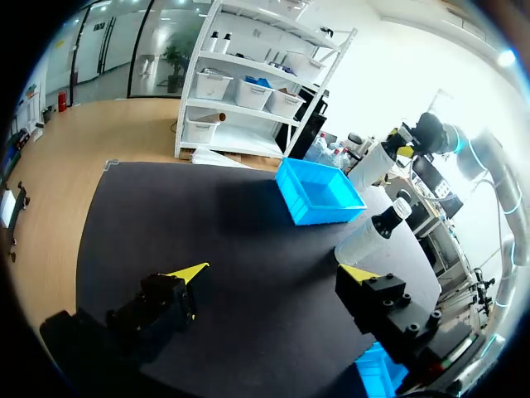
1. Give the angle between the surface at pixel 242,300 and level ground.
0 degrees
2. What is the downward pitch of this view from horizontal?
41 degrees
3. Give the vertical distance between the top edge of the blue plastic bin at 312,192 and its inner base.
0.068 meters
